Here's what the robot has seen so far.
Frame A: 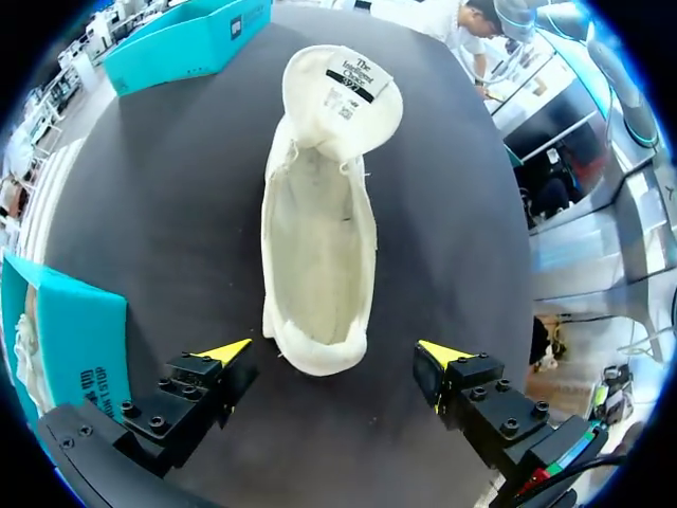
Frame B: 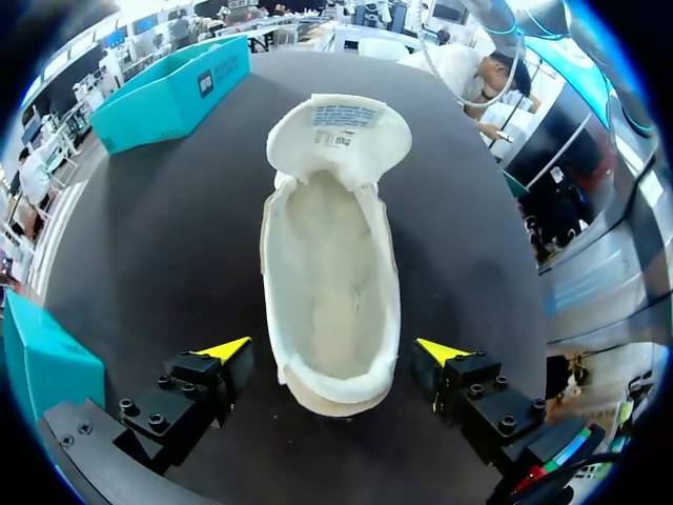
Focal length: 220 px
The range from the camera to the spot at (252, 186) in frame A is 23.8cm.
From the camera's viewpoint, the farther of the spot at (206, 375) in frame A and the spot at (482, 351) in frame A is the spot at (482, 351) in frame A.
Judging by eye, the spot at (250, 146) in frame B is 30.0cm from the camera.
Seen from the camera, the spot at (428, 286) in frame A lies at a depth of 25.6cm.
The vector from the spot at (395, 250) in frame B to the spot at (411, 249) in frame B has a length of 2.1cm.
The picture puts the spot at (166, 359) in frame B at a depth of 17.0cm.
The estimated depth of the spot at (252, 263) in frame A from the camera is 22.2cm.
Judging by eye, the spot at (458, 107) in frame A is 36.4cm from the camera.
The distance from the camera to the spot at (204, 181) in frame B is 26.6cm.
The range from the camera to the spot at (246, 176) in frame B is 27.4cm.
